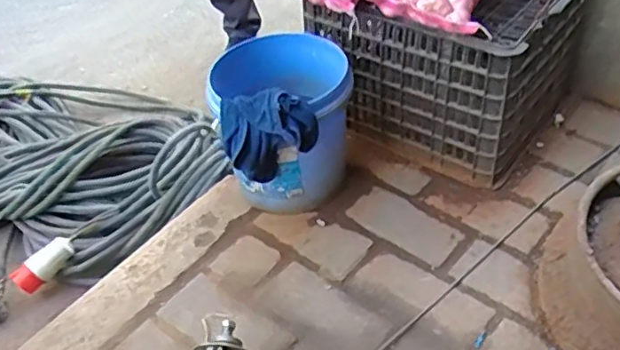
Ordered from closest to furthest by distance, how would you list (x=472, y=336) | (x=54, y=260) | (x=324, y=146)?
1. (x=472, y=336)
2. (x=324, y=146)
3. (x=54, y=260)

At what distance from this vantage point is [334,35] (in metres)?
1.338

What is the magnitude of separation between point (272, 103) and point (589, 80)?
0.854m

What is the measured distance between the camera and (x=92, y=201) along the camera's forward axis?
150.9cm

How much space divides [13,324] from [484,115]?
1.091 metres

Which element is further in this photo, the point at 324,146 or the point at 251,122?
the point at 324,146

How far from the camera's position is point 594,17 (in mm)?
1374

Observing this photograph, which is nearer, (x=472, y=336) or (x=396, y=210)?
(x=472, y=336)

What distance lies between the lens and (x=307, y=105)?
1057 mm

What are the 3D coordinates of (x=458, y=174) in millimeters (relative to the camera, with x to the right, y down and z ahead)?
(312, -1, 1315)

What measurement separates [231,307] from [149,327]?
145 millimetres

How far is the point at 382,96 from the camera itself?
52.68 inches

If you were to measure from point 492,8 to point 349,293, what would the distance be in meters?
0.616

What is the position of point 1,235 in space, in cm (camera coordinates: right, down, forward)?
(-77.4, 15.2, 155.8)

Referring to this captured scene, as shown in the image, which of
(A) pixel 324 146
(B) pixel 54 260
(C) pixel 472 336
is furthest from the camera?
(B) pixel 54 260

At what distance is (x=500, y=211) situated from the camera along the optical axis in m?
1.236

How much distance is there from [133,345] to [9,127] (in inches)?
42.94

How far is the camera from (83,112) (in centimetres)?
192.8

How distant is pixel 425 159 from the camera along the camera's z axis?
135.0 cm

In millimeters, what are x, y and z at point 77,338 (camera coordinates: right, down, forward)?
(-412, 288, 1096)

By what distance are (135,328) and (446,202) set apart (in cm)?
64.7

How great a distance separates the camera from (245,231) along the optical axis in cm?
123.9
